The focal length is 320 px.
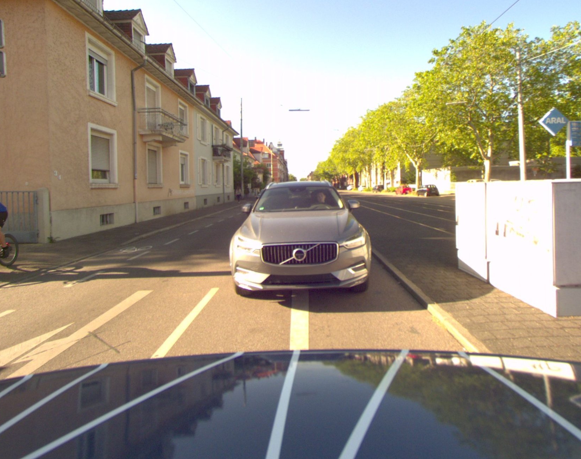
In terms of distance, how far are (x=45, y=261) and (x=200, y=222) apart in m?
8.26

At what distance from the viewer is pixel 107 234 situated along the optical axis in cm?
1178

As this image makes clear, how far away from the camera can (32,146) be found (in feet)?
29.9

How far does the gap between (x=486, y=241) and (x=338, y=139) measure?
251 ft

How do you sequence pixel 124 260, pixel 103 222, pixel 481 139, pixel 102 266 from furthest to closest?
1. pixel 481 139
2. pixel 103 222
3. pixel 124 260
4. pixel 102 266

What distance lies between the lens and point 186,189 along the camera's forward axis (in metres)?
20.4

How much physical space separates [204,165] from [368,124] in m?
38.2

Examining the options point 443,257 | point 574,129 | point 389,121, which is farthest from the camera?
point 389,121

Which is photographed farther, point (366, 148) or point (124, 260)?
point (366, 148)

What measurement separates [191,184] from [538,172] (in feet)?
150

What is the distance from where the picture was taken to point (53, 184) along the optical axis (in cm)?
952

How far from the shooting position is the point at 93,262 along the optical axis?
8219mm

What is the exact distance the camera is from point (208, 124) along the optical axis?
2483 cm

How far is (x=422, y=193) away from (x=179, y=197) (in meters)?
32.0

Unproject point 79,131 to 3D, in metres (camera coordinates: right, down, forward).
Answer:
(-6.99, -3.27, 10.44)

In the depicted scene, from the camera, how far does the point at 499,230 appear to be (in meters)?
4.05

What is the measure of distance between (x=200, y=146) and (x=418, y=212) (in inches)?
613

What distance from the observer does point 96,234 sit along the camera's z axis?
1155 centimetres

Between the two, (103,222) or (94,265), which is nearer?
(94,265)

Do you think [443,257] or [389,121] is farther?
[389,121]

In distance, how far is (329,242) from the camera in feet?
13.3

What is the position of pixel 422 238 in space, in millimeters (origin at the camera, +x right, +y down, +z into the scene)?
(3684, 216, 8934)

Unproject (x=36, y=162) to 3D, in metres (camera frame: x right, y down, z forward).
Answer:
(-7.29, -1.95, 9.19)
